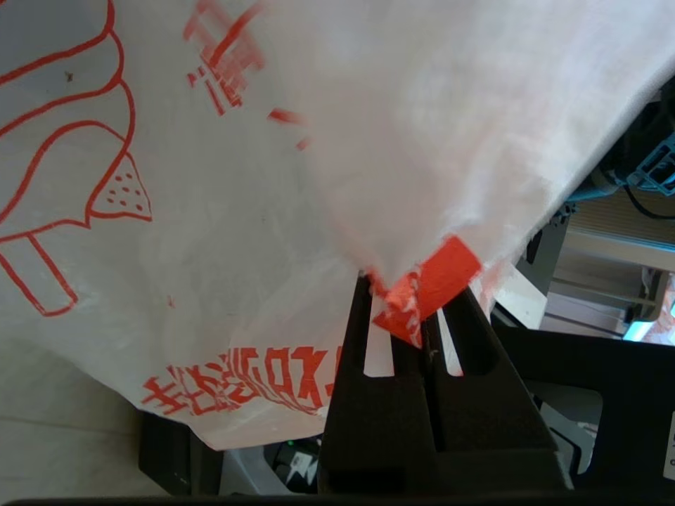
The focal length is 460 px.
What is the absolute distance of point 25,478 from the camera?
1.894 feet

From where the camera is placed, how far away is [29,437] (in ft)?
1.877

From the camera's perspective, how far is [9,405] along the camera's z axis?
0.545m

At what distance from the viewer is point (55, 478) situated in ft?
1.996
